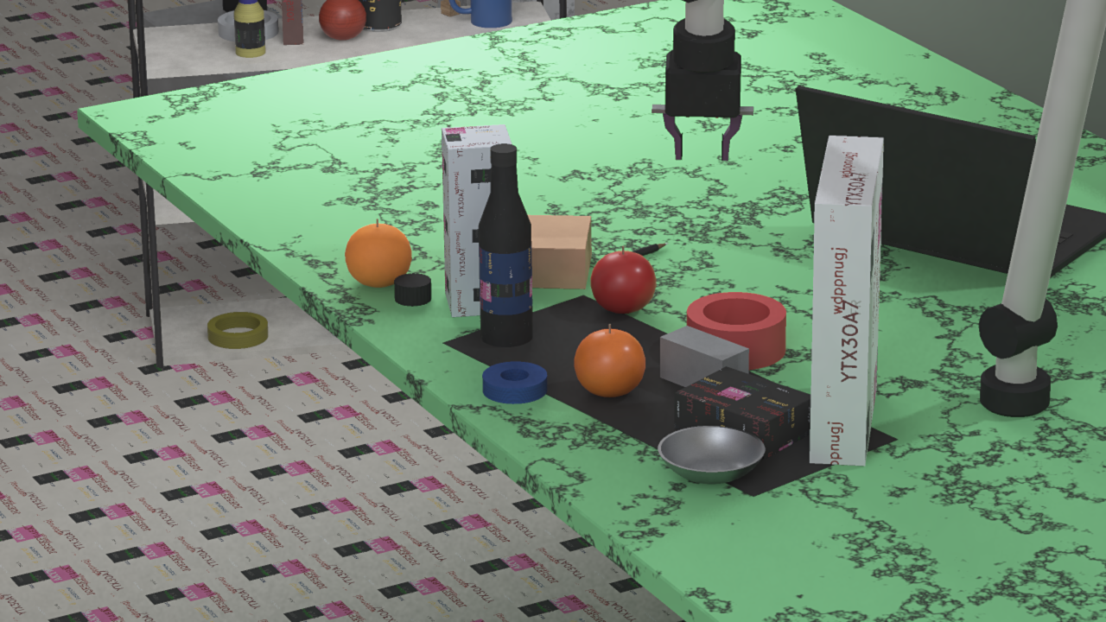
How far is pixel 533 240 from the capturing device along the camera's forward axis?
431.9 cm

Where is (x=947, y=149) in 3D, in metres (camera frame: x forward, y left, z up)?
(4.286, -0.463, 0.189)

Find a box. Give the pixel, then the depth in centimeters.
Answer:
(746, 408), 390.0 centimeters

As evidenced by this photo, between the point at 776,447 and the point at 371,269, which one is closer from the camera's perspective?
the point at 776,447

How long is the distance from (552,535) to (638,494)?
66.39 inches

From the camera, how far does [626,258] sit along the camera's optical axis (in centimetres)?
421.8

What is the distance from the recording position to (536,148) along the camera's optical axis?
4746 mm

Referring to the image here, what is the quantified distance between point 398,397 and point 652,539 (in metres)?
2.26

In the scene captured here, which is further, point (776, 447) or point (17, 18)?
point (17, 18)

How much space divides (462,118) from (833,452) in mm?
1143

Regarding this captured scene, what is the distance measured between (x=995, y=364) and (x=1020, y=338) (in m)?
0.09

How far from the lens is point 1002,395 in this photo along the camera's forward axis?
3.97 metres

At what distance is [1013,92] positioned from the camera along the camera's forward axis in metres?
4.92

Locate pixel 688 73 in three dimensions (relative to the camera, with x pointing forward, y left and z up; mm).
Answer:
(4225, -156, 274)

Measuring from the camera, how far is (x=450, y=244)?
165.54 inches

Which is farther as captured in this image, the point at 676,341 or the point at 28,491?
the point at 28,491

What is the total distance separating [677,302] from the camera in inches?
168.31

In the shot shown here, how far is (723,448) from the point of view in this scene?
12.746ft
